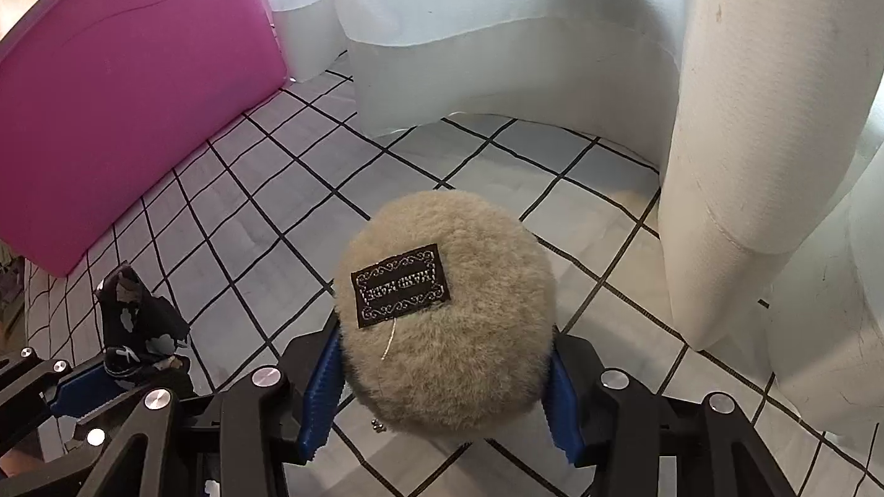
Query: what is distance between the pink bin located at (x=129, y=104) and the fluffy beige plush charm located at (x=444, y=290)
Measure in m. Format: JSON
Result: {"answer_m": 0.268}
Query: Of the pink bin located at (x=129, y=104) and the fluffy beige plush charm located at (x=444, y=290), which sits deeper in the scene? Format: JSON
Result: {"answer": "pink bin"}
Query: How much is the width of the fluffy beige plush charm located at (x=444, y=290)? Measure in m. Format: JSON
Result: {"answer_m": 0.056}
